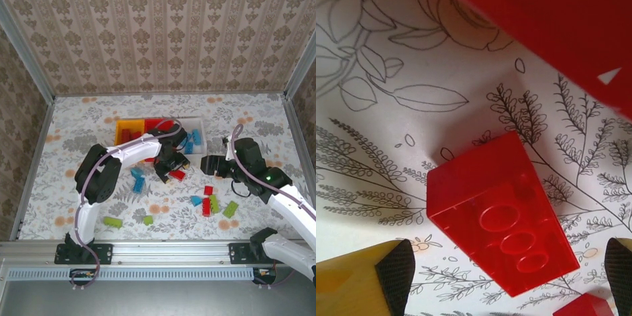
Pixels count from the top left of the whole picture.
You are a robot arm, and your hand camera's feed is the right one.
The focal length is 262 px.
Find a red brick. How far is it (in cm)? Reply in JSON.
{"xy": [500, 228], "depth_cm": 8.2}
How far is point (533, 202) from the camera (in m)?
0.079
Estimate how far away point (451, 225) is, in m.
0.075
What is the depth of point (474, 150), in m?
0.085
